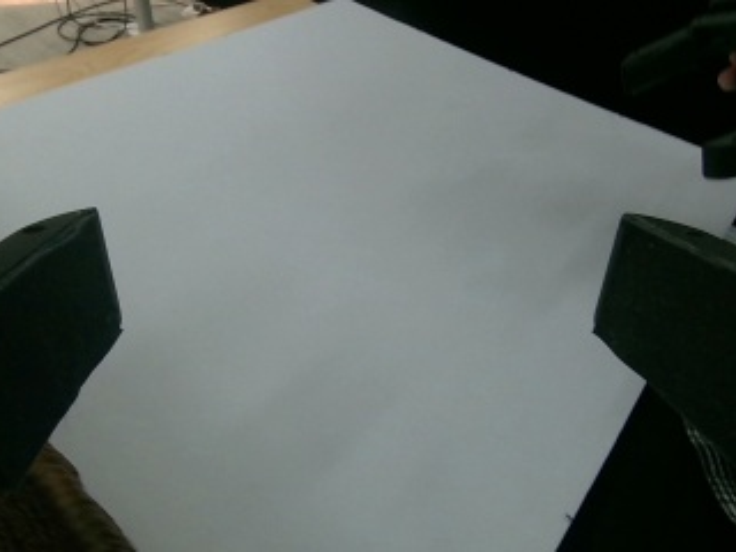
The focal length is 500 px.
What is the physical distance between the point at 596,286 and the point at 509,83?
280mm

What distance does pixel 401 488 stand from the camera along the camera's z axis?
0.769 ft

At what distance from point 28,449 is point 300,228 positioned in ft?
0.94

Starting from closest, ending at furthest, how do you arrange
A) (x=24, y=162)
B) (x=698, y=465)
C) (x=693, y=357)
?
(x=693, y=357), (x=698, y=465), (x=24, y=162)

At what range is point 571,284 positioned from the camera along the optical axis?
0.34 m

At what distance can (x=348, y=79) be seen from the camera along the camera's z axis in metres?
0.50

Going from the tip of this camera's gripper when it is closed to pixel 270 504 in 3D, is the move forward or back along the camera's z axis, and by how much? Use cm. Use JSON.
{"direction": "forward", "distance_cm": 11.2}

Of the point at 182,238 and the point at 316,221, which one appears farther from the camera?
the point at 316,221

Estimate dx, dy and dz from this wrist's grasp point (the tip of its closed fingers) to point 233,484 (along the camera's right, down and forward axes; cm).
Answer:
(-5.8, 9.9, 11.5)

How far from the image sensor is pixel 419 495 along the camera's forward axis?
0.23 meters

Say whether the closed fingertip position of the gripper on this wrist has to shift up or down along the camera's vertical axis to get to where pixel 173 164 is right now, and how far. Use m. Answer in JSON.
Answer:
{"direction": "up", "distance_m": 0.081}

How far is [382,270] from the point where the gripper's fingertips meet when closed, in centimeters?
22.1

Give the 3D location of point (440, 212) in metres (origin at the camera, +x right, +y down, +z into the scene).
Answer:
(0.053, -0.047, 0.377)

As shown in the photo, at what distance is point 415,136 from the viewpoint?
0.44 metres

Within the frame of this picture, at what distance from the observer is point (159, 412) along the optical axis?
0.24 metres

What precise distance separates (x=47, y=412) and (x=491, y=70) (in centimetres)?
57.0

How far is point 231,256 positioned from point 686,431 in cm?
27.8

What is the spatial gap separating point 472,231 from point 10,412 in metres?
0.33

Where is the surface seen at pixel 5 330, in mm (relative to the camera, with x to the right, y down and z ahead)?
(-47, 7, 60)

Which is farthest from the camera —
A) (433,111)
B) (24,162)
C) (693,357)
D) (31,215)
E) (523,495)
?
(433,111)

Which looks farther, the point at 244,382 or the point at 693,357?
the point at 244,382

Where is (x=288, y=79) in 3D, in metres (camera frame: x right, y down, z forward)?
(-0.078, -0.193, 0.483)

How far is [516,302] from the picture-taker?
0.33m

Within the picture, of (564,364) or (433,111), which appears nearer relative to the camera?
(564,364)

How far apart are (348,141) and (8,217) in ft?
0.85

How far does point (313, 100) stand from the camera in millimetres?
463

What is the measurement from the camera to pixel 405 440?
0.824ft
